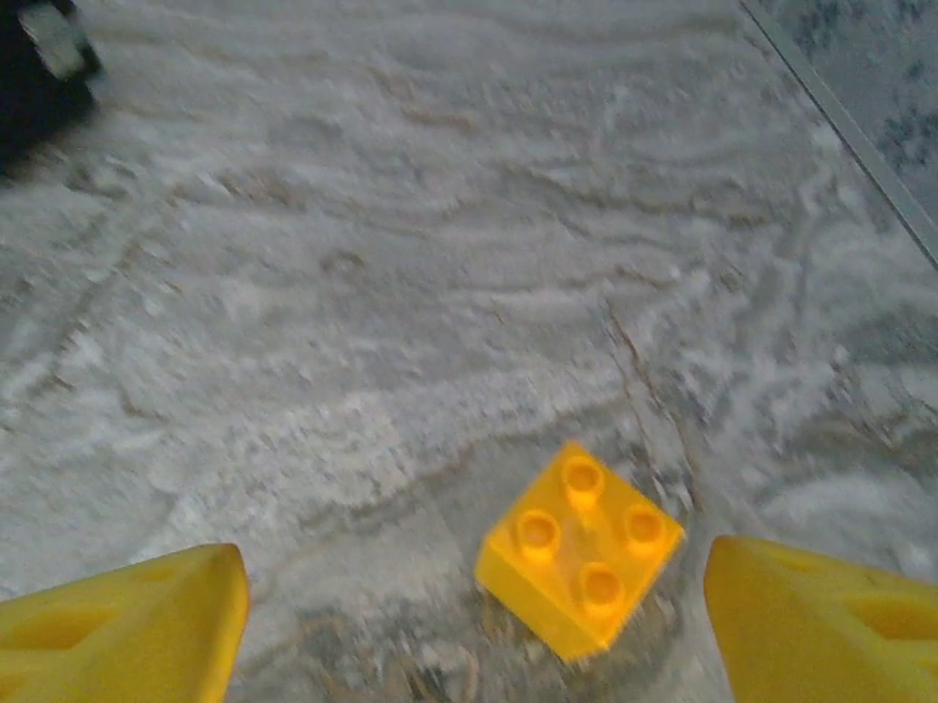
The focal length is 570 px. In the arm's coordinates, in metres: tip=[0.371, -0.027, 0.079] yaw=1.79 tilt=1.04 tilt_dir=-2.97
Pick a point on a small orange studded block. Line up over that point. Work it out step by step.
Small orange studded block: pixel (582, 549)
Going straight down, the gripper lands at: (460, 630)
Gap right in the picture ≈ 0.024 m
Gap up in the picture ≈ 0.009 m
Picture right, in the arm's axes = (cos(yaw), sin(yaw)) = (cos(1.79), sin(1.79)) = (-0.217, 0.976)
Picture up, in the arm's axes = (-sin(yaw), cos(yaw)) = (-0.976, -0.217)
Move = gap right · picture right + gap up · picture up = 0.024 · (-0.217, 0.976) + 0.009 · (-0.976, -0.217) = (-0.014, 0.021) m
Goal = tip + move = (0.371, -0.027) + (-0.014, 0.021) = (0.357, -0.006) m
Distance to move = √((-0.014)² + 0.021²) = 0.025 m
Lined up already (within 0.02 m)? 0.025 ≥ 0.02, so no
